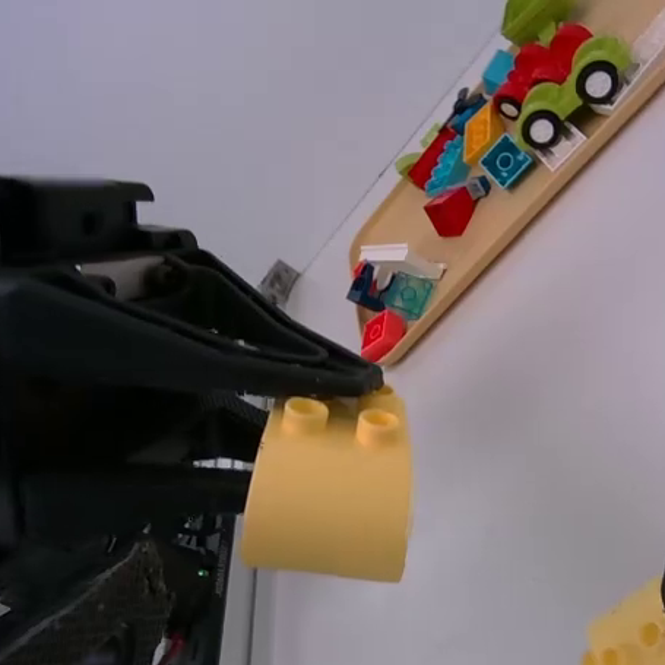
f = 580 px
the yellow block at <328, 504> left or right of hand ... left
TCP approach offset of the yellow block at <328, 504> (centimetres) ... 1.6
